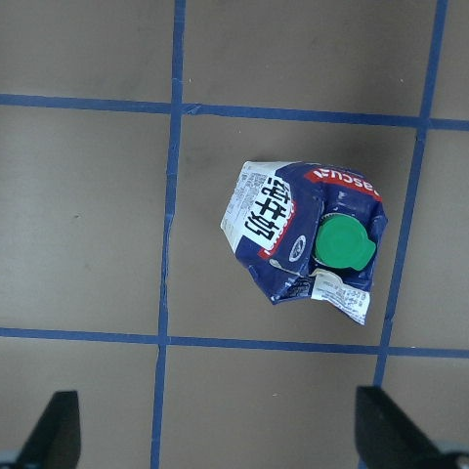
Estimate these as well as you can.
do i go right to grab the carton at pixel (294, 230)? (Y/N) Y
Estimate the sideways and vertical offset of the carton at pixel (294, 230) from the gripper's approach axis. right by 60 mm, up by 46 mm
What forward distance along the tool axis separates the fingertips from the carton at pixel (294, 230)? approximately 135 mm
